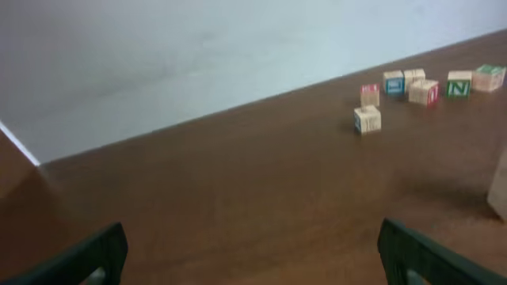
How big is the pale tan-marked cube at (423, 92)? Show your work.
Real size ~ 4.0 cm
Opposite edges: (423, 80), (423, 104)
Size in pixels = 104 - 80 = 24 px
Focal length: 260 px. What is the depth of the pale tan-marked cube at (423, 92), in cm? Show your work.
Depth = focal length * real size / size in pixels = 260 * 4.0 / 24 = 43.3 cm
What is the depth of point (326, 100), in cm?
52.8
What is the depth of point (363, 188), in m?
0.312
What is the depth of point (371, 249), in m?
0.246
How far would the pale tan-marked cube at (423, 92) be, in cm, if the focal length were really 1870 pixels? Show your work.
Depth = focal length * real size / size in pixels = 1870 * 4.0 / 24 = 311.7 cm
